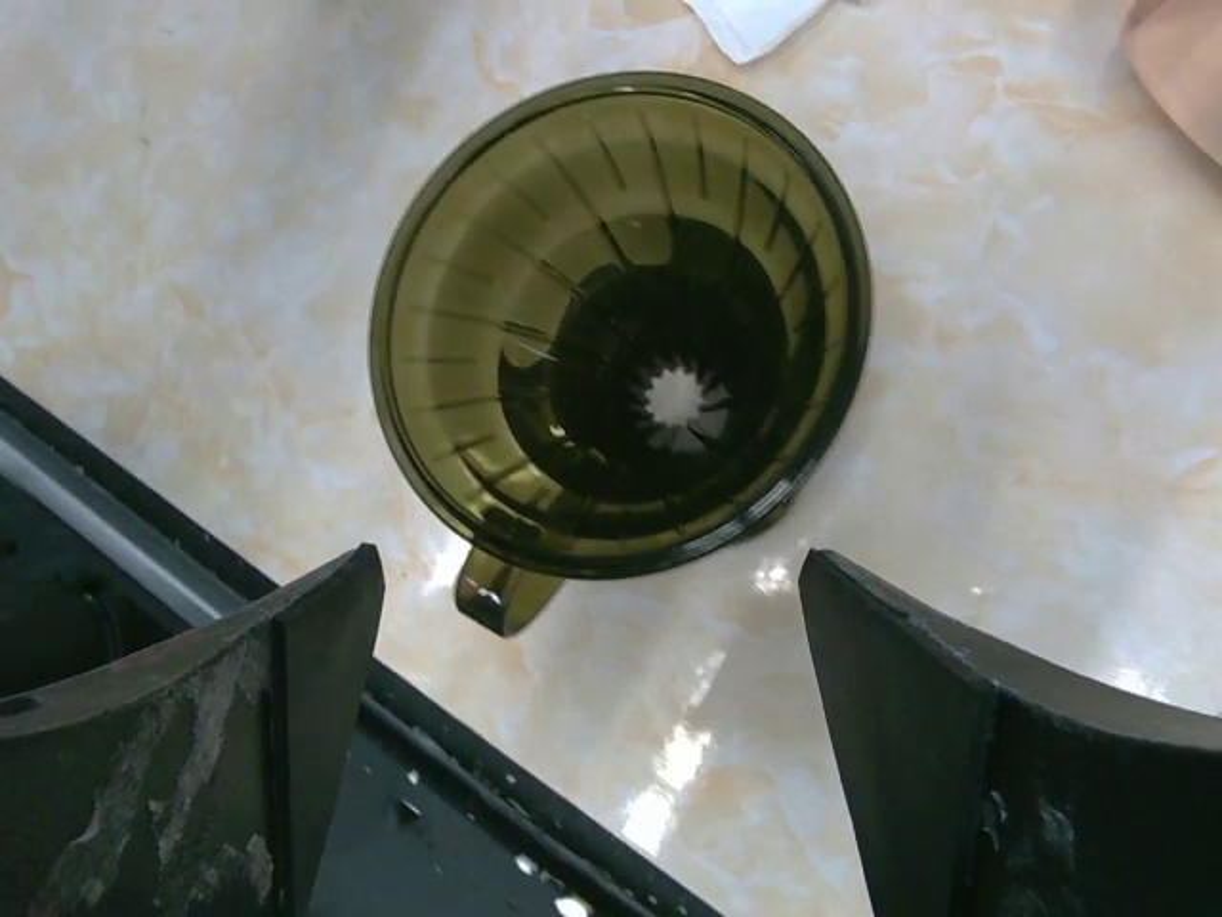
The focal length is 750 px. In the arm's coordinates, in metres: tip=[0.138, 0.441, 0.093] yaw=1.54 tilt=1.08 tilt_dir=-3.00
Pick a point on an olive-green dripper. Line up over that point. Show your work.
Olive-green dripper: at (617, 342)
Spot straight below the gripper: (592, 566)
Error right in the image ~ -0.012 m, ignoring height (the point only appears right of the landing spot because of the viewpoint)
Error up in the image ~ 0.068 m
Image right, in the arm's axes = (cos(yaw), sin(yaw)) = (cos(1.54), sin(1.54)) = (0.031, 1.000)
Image up, in the arm's axes = (-sin(yaw), cos(yaw)) = (-1.000, 0.031)
Move = error right * image right + error up * image up = -0.012 * (0.031, 1.000) + 0.068 * (-1.000, 0.031) = (-0.068, -0.010) m
Target = tip + move = (0.138, 0.441) + (-0.068, -0.010) = (0.070, 0.431) m
Length of the move = sqrt((-0.068)**2 + (-0.010)**2) = 0.069 m
Lined up before the move (within 0.02 m)? 0.069 >= 0.02, so no
